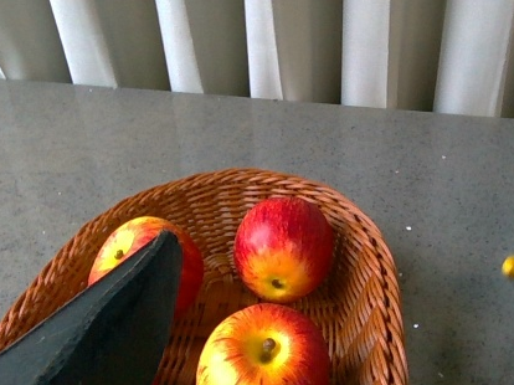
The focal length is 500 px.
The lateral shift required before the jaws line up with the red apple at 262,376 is 4.3 cm to the left.
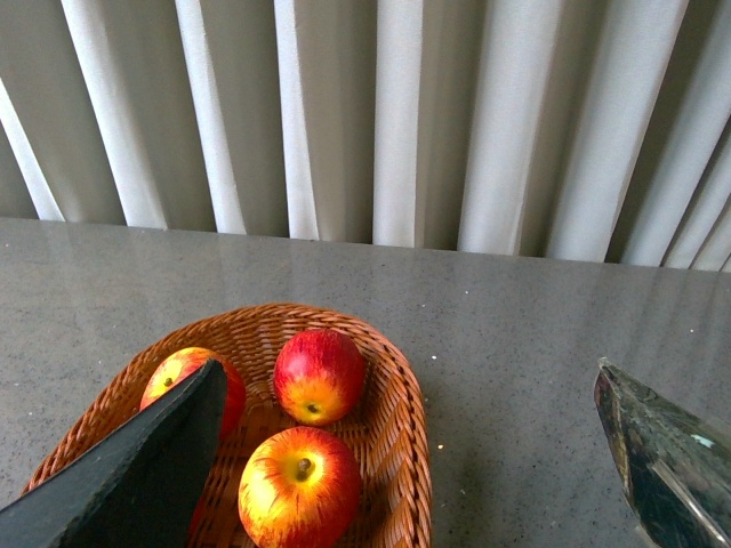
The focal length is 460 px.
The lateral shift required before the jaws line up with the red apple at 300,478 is 4.5 cm to the left.
